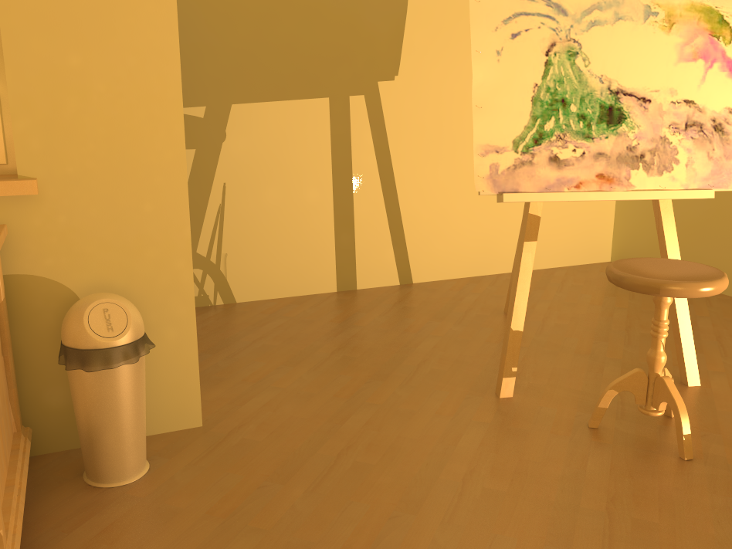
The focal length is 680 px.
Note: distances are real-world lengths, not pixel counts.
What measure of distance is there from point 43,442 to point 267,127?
1992 millimetres

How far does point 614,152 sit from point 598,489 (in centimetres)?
120

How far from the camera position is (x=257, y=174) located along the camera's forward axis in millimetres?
3583

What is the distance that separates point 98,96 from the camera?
1.94 m

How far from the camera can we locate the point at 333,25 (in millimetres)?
3567

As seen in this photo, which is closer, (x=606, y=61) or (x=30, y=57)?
(x=30, y=57)

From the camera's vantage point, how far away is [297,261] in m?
3.78

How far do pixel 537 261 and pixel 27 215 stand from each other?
3.23m

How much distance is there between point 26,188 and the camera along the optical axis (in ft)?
6.15

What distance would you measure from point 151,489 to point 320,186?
2.15 m

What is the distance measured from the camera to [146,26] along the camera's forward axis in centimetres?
195

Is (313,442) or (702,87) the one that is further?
(702,87)

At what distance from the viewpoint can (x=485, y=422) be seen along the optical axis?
90.9 inches

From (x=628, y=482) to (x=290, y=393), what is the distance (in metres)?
1.19

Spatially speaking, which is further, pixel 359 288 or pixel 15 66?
pixel 359 288

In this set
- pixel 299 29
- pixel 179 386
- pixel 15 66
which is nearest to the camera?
pixel 15 66

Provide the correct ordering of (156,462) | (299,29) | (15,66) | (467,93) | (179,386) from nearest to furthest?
(15,66) < (156,462) < (179,386) < (299,29) < (467,93)

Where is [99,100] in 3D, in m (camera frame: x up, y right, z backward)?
(0.49, -0.75, -1.94)

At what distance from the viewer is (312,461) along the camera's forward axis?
206cm

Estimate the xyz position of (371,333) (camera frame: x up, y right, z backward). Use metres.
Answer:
(-0.28, 0.03, -3.20)

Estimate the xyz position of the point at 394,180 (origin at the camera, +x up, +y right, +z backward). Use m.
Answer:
(0.54, 0.16, -3.90)

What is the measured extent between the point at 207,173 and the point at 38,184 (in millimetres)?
1580

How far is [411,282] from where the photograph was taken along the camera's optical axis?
4.09 metres
